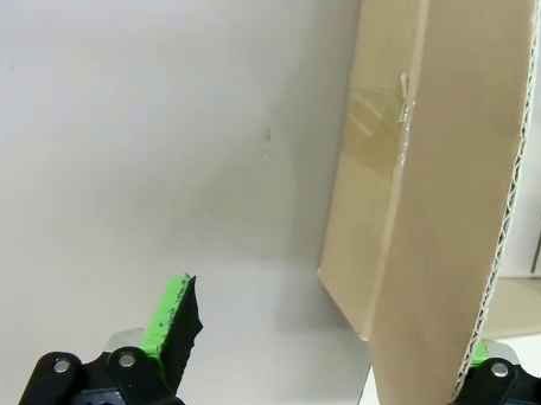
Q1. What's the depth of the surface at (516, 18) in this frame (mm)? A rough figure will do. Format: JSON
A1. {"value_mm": 100}

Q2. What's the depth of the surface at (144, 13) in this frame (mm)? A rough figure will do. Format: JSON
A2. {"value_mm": 266}

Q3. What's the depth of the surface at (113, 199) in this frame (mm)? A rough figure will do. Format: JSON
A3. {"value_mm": 291}

